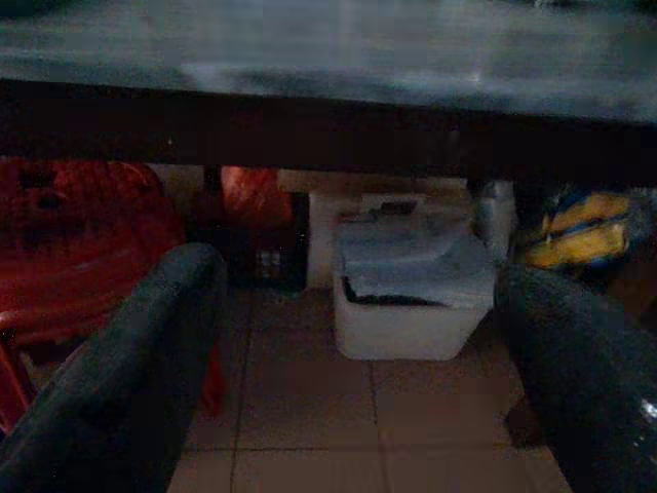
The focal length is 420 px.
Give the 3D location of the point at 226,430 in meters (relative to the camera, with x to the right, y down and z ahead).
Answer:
(-0.217, 0.373, 0.838)

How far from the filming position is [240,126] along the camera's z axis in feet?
1.051

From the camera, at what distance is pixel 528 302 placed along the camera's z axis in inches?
3.53

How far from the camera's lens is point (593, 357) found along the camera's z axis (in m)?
0.068

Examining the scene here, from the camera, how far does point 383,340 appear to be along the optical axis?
91.5 centimetres

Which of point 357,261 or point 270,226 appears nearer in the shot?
point 357,261

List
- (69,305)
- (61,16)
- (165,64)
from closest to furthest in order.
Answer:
(165,64) → (61,16) → (69,305)

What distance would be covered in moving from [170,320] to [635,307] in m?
0.671

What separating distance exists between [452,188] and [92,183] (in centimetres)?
75.0

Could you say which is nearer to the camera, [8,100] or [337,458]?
[8,100]

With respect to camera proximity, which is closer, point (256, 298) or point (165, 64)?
point (165, 64)

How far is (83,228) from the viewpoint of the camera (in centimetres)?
56.1

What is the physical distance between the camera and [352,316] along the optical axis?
2.815 ft

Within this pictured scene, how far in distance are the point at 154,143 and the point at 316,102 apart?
13.8 cm

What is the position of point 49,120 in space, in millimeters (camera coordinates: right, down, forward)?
(-216, -94, 316)

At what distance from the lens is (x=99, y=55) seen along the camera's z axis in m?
0.283

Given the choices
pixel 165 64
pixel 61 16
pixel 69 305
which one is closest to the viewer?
pixel 165 64

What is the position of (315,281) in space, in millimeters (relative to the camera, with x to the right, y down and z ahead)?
(-49, 98, 1116)

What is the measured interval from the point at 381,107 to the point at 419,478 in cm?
74.4

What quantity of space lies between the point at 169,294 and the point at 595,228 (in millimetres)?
897

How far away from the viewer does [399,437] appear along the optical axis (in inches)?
33.55

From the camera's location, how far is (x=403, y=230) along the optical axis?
91.2cm

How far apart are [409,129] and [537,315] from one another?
0.886ft
